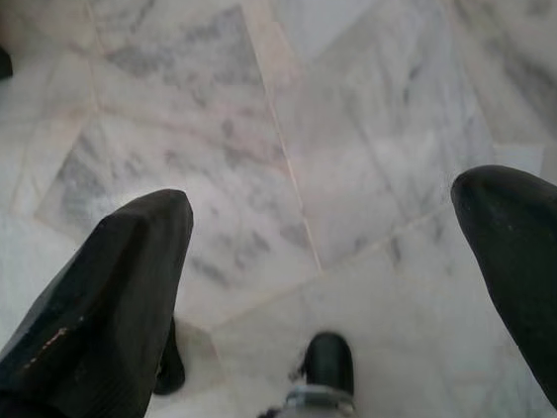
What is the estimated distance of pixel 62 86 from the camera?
2.621ft

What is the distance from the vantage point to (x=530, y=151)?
0.624 meters

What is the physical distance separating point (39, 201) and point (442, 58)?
0.777 meters

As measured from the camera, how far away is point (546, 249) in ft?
0.233

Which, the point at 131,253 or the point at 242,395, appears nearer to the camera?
the point at 131,253

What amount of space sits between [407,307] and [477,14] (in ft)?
1.618

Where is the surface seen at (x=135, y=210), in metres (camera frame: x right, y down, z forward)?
(-0.028, 0.000, 0.077)

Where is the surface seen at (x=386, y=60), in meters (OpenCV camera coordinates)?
(0.181, -0.249, 0.670)

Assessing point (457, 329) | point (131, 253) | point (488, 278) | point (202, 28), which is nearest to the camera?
point (131, 253)

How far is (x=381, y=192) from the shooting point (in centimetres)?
64.4

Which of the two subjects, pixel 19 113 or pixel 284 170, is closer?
pixel 284 170

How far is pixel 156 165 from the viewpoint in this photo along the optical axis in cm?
71.0

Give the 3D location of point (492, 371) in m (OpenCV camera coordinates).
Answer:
(0.312, 0.238, 0.597)

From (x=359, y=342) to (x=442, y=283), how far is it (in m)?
0.155

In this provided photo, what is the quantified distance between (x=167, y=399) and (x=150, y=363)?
26.21 inches

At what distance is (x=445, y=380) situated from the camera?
1.983 feet

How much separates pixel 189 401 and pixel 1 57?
0.779 m

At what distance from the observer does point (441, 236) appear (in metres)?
0.625

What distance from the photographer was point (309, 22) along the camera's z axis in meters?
0.695

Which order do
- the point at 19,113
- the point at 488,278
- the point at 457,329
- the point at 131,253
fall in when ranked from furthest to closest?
1. the point at 19,113
2. the point at 457,329
3. the point at 488,278
4. the point at 131,253

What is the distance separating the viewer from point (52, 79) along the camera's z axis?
808 mm

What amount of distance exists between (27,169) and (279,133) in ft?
1.694
